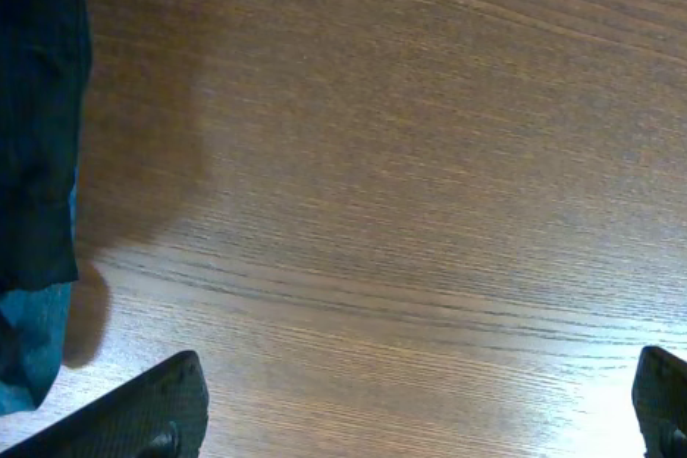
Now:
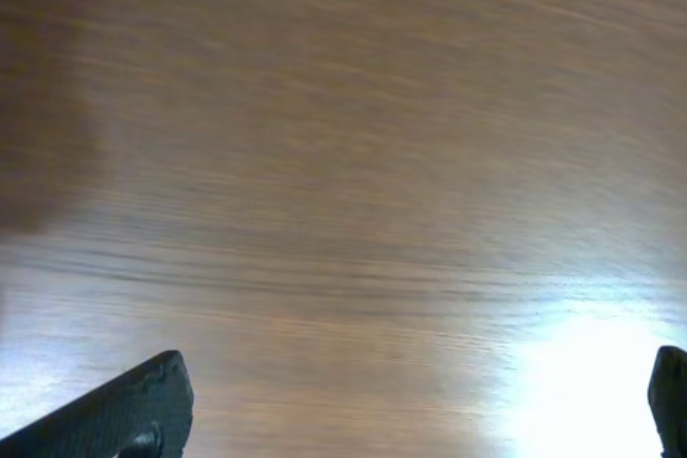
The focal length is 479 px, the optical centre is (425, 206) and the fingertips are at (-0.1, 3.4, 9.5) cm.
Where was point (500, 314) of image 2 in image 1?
[576, 355]
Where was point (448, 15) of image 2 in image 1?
[543, 56]
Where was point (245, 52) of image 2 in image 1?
[347, 87]
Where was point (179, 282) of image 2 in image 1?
[269, 298]
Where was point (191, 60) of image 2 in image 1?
[297, 94]
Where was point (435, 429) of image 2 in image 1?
out of view
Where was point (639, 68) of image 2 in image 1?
out of view
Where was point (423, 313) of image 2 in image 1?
[497, 347]
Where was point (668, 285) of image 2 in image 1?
out of view
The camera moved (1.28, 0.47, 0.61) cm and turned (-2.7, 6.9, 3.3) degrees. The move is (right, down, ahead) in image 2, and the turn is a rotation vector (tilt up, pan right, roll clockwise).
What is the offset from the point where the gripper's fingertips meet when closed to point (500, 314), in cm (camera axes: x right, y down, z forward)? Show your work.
Match in image 1: (576, 355)
Lens distortion: small, but there's too little parallax to triangulate reliably
Estimated depth ≈ 27.1 cm
Right of the camera = (x − centre x) × depth / focal length = (500 − 425) × 27.1 / 479 = 4.2 cm
Down from the camera = (y − centre y) × depth / focal length = (314 − 206) × 27.1 / 479 = 6.1 cm
Offset = (right, down, depth) − fingertips = (4.2, 6.1, 27.1) − (-0.1, 3.4, 9.5) = (4.3, 2.7, 17.6) cm
If I closed now, would that point be between the fingertips? no
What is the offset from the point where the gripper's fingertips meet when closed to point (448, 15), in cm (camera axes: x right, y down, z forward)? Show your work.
Match in image 1: (543, 56)
Lens distortion: small
Corrected for the turn = (543, 56) rotated by (2.7, -6.9, -3.3) degrees = (475, 29)
Shift in x = 475 − 448 = 27 px
Pixels from centre = 475 − 425 = 50 px
Depth = (focal length × move right − pixels from centre × move ahead) / shift = (479 × 1.28 − 50 × 0.61) / 27 = (613.12 − 30.5) / 27 = 582.62 / 27 = 21.6 cm
Right of the camera = (x − centre x) × depth / focal length = (448 − 425) × 21.6 / 479 = 1.0 cm
Down from the camera = (y − centre y) × depth / focal length = (15 − 206) × 21.6 / 479 = -8.6 cm
Offset = (right, down, depth) − fingertips = (1.0, -8.6, 21.6) − (-0.1, 3.4, 9.5) = (1.1, -12.0, 12.1) cm
If I closed now, would that point be between the fingertips? no
